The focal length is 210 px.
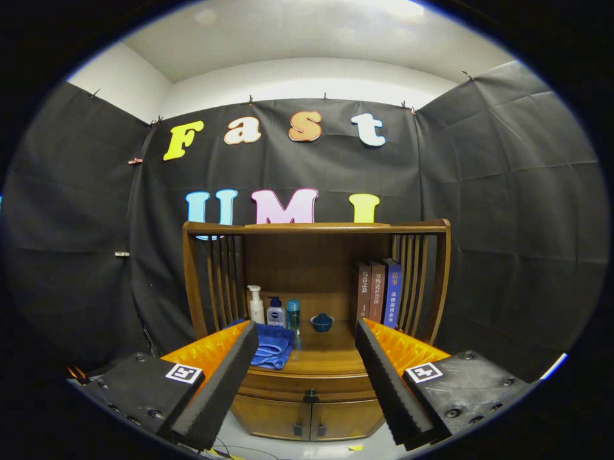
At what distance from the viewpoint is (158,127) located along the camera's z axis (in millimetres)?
1078

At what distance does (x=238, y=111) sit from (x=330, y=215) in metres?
0.963

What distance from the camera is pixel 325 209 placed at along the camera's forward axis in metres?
1.012

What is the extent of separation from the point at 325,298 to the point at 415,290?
0.323 meters

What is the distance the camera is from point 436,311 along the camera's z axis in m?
0.348

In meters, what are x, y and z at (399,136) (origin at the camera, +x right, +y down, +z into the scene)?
(0.538, -0.637, 1.044)

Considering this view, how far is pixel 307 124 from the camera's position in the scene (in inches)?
41.79

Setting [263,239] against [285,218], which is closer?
[263,239]

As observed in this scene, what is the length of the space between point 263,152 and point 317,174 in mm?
329

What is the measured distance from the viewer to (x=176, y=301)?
1.022 metres

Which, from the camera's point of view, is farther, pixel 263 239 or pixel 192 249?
pixel 263 239

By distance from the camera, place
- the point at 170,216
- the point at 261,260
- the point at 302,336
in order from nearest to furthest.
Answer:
the point at 302,336
the point at 261,260
the point at 170,216

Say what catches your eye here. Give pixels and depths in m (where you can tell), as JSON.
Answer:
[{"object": "white ceiling", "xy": [303, 36]}, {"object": "wooden cabinet", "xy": [309, 410]}, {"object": "blue cloth", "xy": [272, 345], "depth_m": 0.418}, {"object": "tabletop", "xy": [328, 358], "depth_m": 0.437}]

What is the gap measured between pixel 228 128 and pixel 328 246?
101.3 centimetres

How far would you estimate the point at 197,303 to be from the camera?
15.50 inches

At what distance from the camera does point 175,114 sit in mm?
1111

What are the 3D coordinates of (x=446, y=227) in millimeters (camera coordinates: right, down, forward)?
(274, -9, 349)

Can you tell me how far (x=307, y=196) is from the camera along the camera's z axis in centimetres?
101.8
